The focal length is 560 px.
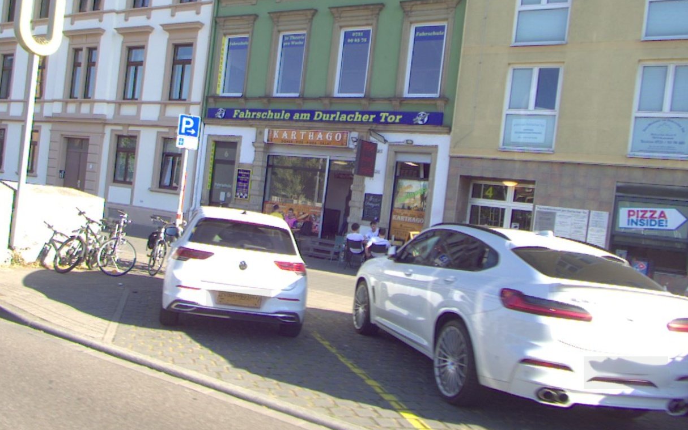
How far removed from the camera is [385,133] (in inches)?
669

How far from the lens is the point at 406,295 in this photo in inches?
250

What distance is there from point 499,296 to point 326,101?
1373 centimetres

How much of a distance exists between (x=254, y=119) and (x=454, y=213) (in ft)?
24.6

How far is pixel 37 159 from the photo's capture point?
79.6 ft

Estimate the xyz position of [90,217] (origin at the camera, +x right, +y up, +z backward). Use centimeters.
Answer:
(-485, -5, -1034)

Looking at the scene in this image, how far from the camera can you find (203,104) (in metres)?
20.1

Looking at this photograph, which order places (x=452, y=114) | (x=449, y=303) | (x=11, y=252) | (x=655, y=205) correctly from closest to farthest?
1. (x=449, y=303)
2. (x=11, y=252)
3. (x=655, y=205)
4. (x=452, y=114)

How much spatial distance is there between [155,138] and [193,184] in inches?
109

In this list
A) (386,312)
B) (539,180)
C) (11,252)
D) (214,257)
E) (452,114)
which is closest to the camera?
(214,257)

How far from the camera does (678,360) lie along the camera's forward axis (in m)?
4.56

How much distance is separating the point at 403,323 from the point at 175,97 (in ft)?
68.1

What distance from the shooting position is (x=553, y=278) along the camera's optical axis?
4.52 metres

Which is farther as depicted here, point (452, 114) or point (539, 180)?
point (452, 114)

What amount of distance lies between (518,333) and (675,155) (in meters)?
11.5

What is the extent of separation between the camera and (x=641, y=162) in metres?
13.9

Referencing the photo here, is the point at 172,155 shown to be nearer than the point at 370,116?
No

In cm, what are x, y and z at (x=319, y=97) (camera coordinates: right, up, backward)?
(-80, 363, -1800)

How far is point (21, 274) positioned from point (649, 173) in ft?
44.7

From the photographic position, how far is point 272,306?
6274mm

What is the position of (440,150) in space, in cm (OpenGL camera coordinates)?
(271, 176, -1621)

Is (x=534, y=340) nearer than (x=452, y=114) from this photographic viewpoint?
Yes

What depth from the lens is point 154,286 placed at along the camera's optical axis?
9417 mm
